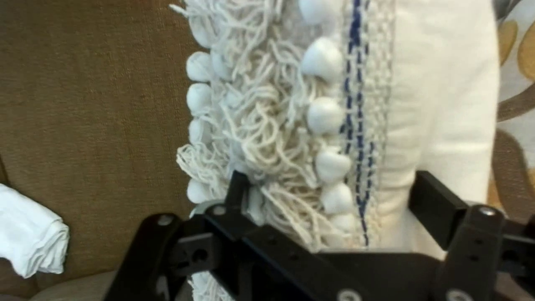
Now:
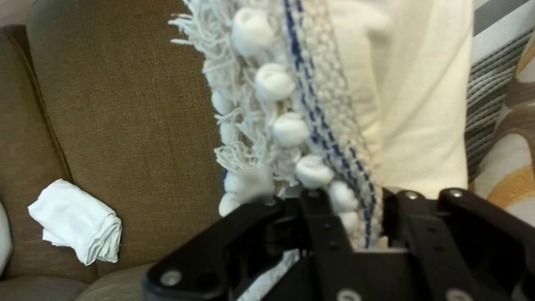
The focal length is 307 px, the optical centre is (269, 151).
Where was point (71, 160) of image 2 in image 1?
[8, 161]
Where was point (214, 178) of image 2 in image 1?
[177, 182]
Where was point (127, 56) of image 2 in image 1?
[81, 49]
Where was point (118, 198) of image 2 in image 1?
[65, 203]
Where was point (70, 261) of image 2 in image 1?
[5, 273]
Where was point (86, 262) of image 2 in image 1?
[25, 275]
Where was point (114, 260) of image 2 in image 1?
[59, 271]
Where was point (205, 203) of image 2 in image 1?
[165, 208]
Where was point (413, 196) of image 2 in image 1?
moved
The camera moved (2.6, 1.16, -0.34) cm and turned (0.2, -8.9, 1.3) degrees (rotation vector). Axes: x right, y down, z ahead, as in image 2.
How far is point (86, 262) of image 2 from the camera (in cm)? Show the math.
Same point in image 1: (25, 275)
Lens distortion: small
Corrected for the turn = (25, 275) rotated by (-0.2, 8.9, -1.3) degrees = (97, 268)
Shift in x = 97 − 86 = 11 px
Pixels from centre = 97 − 269 = -172 px
Depth = (focal length × move right − pixels from centre × move ahead) / shift = (307 × 2.6 − (-172) × (-0.34)) / 11 = (798.2 − 58.48) / 11 = 739.72 / 11 = 67.2 cm
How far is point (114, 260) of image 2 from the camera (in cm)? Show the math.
Same point in image 1: (59, 271)
Lens distortion: small
Corrected for the turn = (59, 271) rotated by (-0.2, 8.9, -1.3) degrees = (125, 266)
Shift in x = 125 − 114 = 11 px
Pixels from centre = 125 − 269 = -144 px
Depth = (focal length × move right − pixels from centre × move ahead) / shift = (307 × 2.6 − (-144) × (-0.34)) / 11 = (798.2 − 48.96) / 11 = 749.24 / 11 = 68.1 cm
